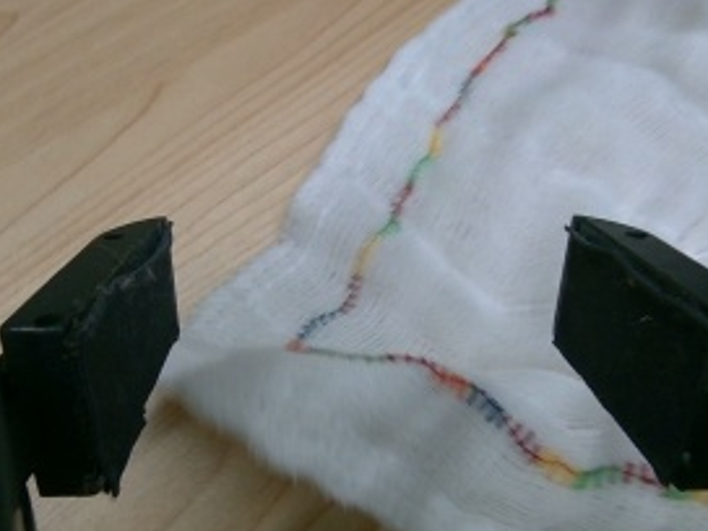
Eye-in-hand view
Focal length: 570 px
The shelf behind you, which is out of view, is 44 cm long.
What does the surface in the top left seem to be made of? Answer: Wood
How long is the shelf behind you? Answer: 44 cm
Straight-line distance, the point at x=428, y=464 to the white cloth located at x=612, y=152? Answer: It comes to 119mm.
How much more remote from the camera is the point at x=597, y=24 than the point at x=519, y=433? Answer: 81mm, approximately.
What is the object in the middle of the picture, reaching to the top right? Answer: A white cloth
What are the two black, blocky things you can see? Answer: Your gripper's fingers
